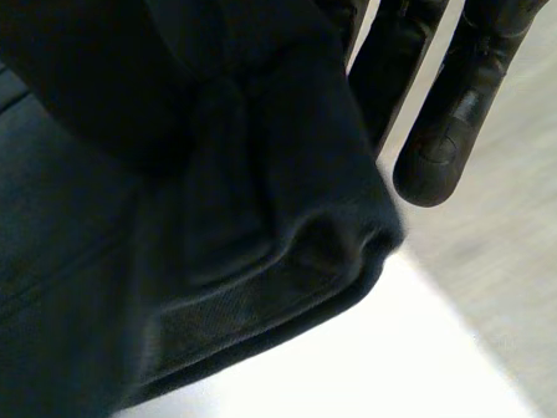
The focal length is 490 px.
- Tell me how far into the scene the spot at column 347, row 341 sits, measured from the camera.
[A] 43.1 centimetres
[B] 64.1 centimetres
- [A] 43.1 centimetres
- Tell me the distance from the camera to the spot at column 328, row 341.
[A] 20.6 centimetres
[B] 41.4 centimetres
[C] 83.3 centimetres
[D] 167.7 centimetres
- [B] 41.4 centimetres
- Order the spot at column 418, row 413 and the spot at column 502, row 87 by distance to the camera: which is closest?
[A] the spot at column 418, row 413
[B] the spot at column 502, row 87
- [A] the spot at column 418, row 413
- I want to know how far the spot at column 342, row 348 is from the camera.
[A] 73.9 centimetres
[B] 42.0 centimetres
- [B] 42.0 centimetres
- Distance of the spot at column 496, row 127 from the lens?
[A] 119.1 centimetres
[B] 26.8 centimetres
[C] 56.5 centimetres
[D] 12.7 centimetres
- [C] 56.5 centimetres
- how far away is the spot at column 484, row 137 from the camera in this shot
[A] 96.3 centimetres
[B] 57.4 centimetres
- [B] 57.4 centimetres
